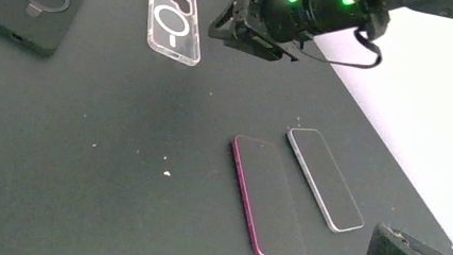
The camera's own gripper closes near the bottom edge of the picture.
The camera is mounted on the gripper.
The lateral offset of the black case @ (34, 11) from the gripper fingertips is 0.146 m to the left.
Only counting the approach direction, the black case is forward of the fingertip plane by 0.350 m.
Seen from the wrist camera, the phone @ (276, 239) is offset from the fingertips by 0.106 m to the right.
The phone @ (276, 239) lies ahead of the gripper tips, along the gripper axis, by 0.270 m.
